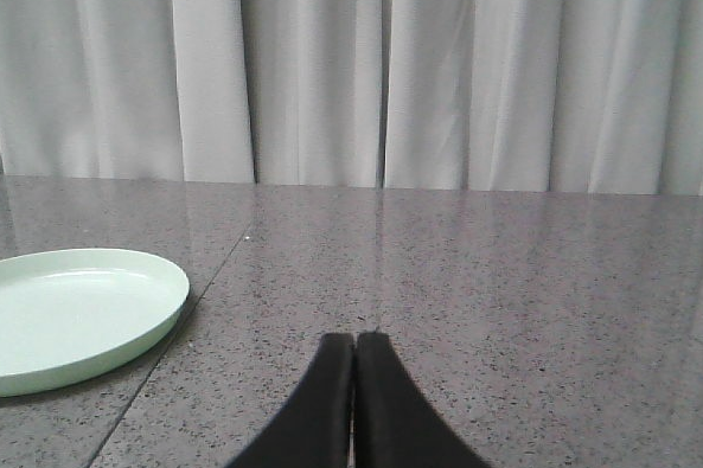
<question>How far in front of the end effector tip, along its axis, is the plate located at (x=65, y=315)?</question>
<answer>26.8 centimeters</answer>
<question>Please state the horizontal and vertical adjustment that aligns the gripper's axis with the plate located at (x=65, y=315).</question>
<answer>left by 20.3 centimeters, then down by 13.8 centimeters</answer>
